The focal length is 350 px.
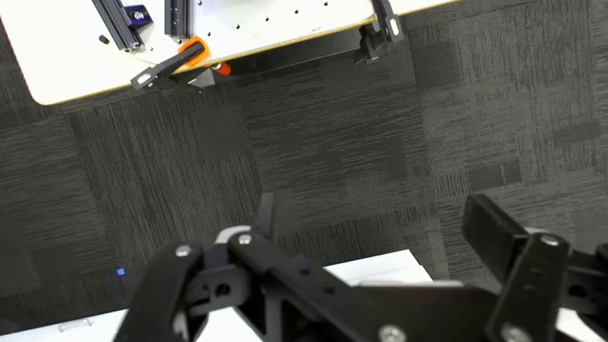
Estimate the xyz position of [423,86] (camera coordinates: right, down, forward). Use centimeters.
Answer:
(42.7, -31.1, 126.2)

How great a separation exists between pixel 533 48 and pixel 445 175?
21.13 inches

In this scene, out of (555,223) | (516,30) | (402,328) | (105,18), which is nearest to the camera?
(402,328)

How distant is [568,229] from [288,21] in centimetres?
144.9

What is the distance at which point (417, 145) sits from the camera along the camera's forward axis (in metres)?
1.305

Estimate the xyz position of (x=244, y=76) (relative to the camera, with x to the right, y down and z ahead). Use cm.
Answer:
(-21.9, -34.4, 125.1)

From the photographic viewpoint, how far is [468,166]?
4.335 feet

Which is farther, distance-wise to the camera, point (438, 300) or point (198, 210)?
point (198, 210)

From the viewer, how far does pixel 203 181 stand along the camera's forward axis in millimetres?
1324

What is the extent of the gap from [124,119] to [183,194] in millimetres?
345

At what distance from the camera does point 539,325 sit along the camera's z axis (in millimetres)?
72

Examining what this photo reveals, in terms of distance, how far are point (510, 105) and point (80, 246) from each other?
1.725 m

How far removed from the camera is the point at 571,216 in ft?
4.467

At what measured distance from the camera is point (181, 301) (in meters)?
0.089

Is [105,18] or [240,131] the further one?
[240,131]

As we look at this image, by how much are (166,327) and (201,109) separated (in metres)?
1.272

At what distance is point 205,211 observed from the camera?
4.423ft

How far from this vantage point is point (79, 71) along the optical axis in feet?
1.623

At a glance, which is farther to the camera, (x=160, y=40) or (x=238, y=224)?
(x=238, y=224)

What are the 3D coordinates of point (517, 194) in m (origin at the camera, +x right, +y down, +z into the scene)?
(0.813, 0.085, 1.344)

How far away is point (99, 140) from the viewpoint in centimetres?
129.0

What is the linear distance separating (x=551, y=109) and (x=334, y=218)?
0.895 m

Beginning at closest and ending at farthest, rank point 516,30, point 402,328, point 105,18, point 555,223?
point 402,328
point 105,18
point 516,30
point 555,223
